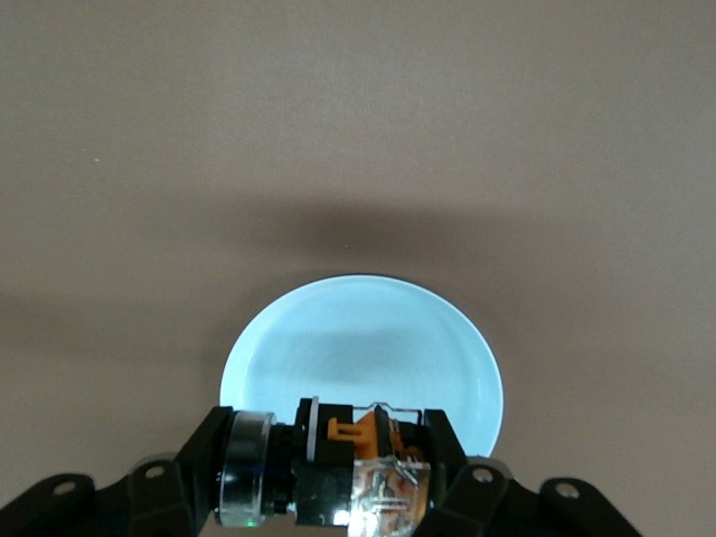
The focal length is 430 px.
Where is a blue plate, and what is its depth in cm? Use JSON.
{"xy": [347, 340], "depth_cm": 28.2}
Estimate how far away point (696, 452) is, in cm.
30.4
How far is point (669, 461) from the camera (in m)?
0.31
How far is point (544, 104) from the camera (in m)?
0.25
